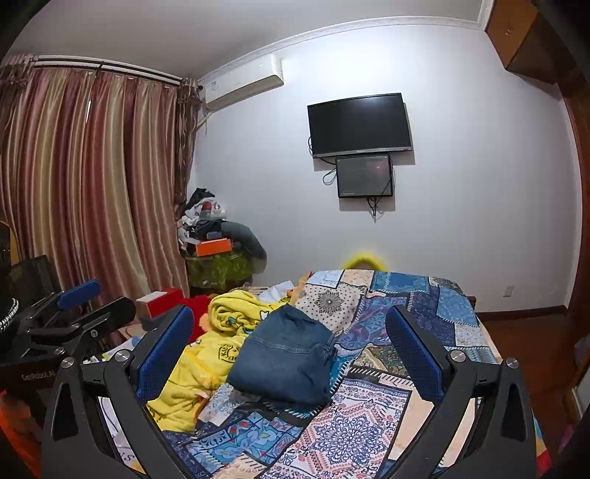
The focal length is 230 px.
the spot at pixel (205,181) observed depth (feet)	7.2
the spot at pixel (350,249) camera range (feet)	5.5
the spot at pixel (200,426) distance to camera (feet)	1.3
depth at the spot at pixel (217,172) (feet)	6.9
